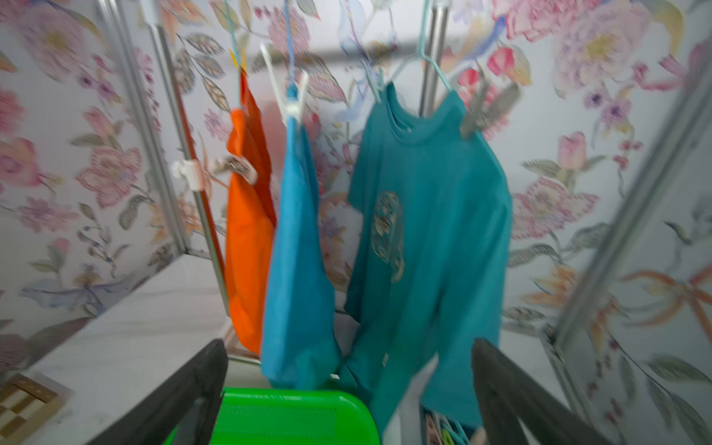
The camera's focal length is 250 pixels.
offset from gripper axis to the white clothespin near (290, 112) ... 5.7 centimetres to the left, 6.3 centimetres up
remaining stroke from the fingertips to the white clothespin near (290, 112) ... 19.1 centimetres
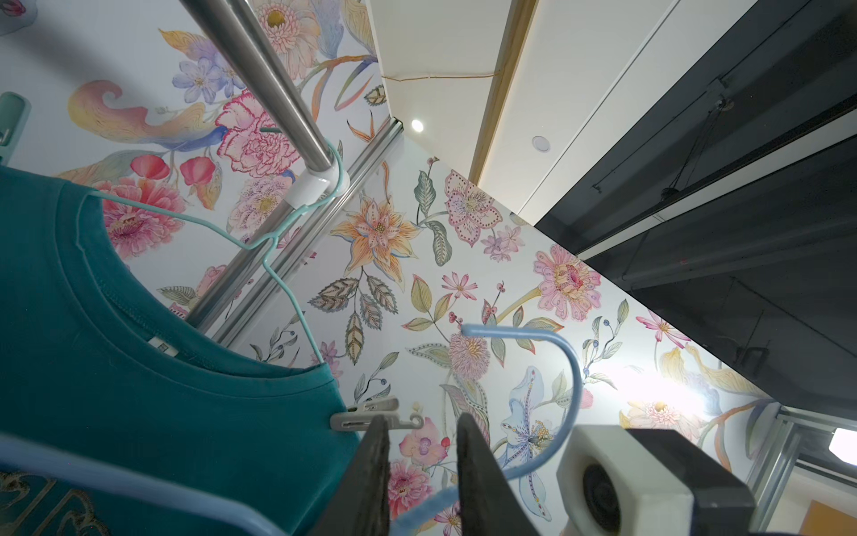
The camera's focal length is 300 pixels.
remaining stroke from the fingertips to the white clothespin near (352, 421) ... 10.3 centimetres
